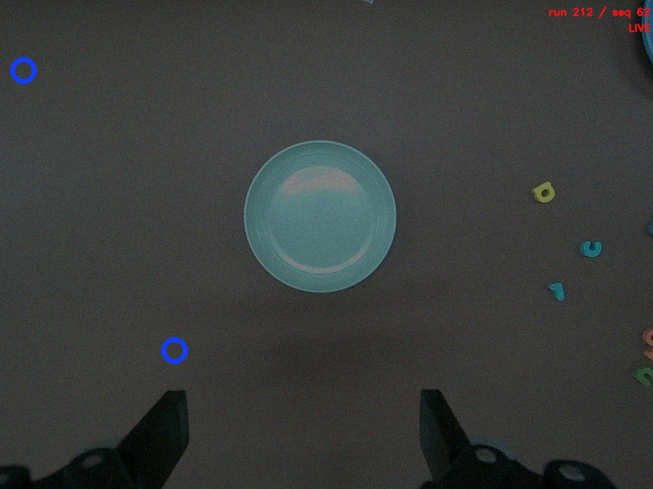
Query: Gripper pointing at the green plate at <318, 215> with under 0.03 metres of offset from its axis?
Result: No
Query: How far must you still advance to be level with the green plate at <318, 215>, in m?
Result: 0.374 metres
